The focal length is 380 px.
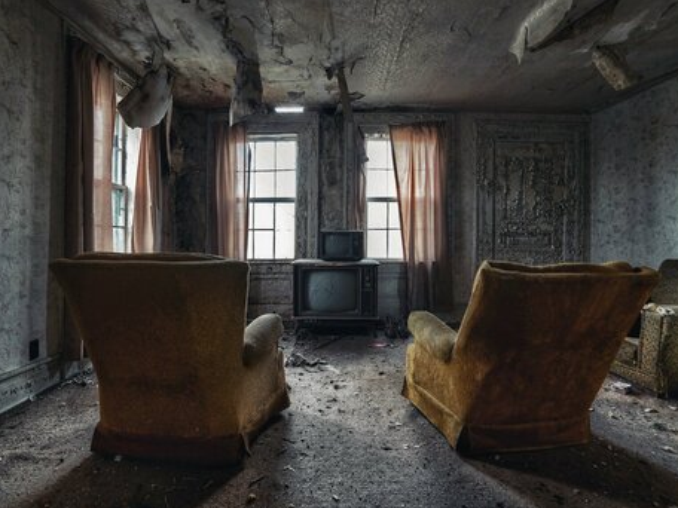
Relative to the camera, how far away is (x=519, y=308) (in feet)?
4.69

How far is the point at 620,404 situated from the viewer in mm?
2386

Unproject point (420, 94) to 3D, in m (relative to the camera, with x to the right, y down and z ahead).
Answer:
(0.90, -1.78, 4.16)

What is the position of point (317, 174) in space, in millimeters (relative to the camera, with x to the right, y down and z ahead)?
(-268, -990, 4643)

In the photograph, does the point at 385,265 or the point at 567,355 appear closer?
the point at 567,355

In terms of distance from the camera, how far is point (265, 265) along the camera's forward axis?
4.70 meters

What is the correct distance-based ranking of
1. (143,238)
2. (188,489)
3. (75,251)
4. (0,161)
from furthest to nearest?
1. (143,238)
2. (75,251)
3. (0,161)
4. (188,489)

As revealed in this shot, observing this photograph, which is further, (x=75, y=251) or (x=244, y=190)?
(x=244, y=190)

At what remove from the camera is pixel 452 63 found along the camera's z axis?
3392 mm

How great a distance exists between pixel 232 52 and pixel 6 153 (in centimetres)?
183

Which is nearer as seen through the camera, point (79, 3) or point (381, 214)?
point (79, 3)

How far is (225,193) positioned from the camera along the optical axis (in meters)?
4.50

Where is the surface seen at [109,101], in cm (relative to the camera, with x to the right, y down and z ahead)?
(-186, -124, 300)

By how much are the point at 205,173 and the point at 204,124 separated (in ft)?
1.99

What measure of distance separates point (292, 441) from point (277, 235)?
10.5ft

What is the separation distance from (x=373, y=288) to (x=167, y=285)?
2772mm

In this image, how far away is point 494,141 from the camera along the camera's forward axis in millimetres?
4697

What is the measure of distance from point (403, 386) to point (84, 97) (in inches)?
120

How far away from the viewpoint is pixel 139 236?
3.55 m

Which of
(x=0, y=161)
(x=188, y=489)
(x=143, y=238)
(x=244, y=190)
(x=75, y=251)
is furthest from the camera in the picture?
(x=244, y=190)

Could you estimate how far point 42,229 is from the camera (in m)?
2.49

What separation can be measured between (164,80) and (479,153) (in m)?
3.61

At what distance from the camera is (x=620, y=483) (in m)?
1.57
